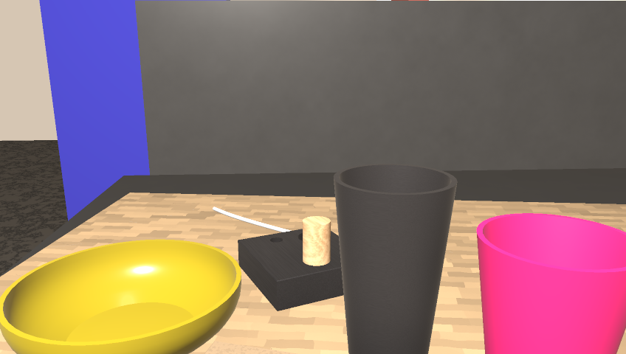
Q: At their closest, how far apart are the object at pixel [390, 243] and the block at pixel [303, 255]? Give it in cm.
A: 5.1
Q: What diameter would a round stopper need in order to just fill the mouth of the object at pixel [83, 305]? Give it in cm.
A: 13.2
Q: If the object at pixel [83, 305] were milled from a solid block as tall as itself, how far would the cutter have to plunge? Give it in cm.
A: 3.5
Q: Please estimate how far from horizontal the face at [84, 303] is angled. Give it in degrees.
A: 33
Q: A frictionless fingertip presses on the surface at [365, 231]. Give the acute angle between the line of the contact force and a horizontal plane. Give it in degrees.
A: 5
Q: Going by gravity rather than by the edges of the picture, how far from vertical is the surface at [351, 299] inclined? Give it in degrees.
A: 5
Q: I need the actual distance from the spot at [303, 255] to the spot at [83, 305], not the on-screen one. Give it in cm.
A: 15.3
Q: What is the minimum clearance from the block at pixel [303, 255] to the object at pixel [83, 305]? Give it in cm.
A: 2.5
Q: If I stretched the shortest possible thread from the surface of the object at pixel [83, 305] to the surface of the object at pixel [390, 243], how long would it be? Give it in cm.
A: 6.3
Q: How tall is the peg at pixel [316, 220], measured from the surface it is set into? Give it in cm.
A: 3.1
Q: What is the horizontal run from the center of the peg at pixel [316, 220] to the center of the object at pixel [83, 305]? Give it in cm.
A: 13.3
